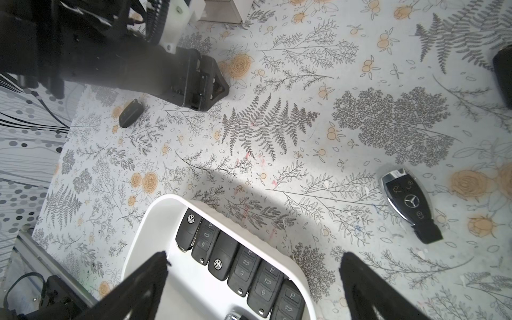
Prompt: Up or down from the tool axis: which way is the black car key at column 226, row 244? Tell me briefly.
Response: It's down.

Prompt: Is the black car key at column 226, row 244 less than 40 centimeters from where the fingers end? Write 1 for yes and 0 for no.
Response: 1

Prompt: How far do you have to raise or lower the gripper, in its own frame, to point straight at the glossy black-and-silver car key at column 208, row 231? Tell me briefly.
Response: Move 11.8 centimeters down.

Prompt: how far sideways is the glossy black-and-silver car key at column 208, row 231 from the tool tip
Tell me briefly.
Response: 6.7 centimeters left.

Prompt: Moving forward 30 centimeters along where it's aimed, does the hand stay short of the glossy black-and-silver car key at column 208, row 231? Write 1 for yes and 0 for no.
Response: 0

